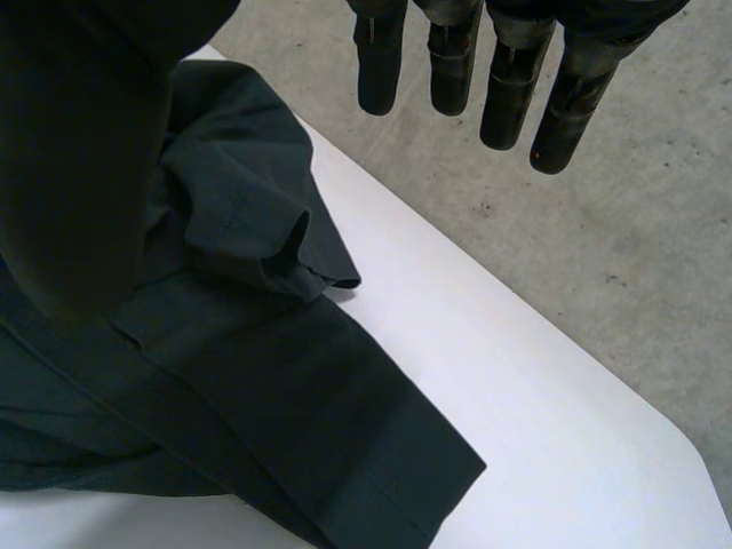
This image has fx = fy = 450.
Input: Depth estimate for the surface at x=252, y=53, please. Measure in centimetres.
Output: I'd estimate 80.3 cm.
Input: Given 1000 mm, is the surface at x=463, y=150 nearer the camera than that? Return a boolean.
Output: True
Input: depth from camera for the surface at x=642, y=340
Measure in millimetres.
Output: The camera is 638 mm from the surface at x=642, y=340.
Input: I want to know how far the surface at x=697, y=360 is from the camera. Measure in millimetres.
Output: The depth is 613 mm.
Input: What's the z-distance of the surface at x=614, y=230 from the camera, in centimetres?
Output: Close to 62.1 cm.
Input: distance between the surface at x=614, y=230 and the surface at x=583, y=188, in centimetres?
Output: ~7.2 cm
